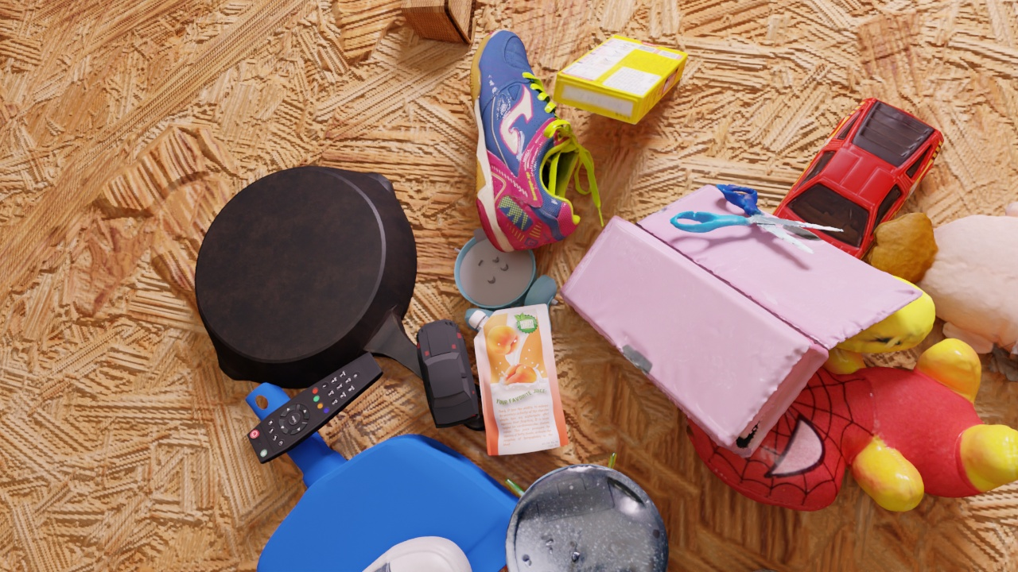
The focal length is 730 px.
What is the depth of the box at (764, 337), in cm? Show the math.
Edges: (608, 220), (794, 399)
Physical size parallel to the image plane: about 19.6 cm
Size in pixels = sqrt((794 - 608)^2 + (399 - 220)^2) = 258 px
Depth = focal length * physical size / size in pixels = 730 * 19.6 / 258 = 55.5 cm
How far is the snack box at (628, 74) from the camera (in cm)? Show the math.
Edges: (557, 72), (659, 100)
Physical size parallel to the image plane: about 9.4 cm
Size in pixels = sqrt((659 - 557)^2 + (100 - 72)^2) = 106 px
Depth = focal length * physical size / size in pixels = 730 * 9.4 / 106 = 64.7 cm
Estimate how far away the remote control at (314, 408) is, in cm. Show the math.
Edges: (254, 451), (374, 359)
Physical size parallel to the image plane: about 12.9 cm
Size in pixels = sqrt((374 - 254)^2 + (451 - 359)^2) = 151 px
Depth = focal length * physical size / size in pixels = 730 * 12.9 / 151 = 62.4 cm
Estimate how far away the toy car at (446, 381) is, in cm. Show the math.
Edges: (441, 319), (468, 428)
Physical size parallel to the image plane: about 9.5 cm
Size in pixels = sqrt((468 - 441)^2 + (428 - 319)^2) = 112 px
Depth = focal length * physical size / size in pixels = 730 * 9.5 / 112 = 61.9 cm
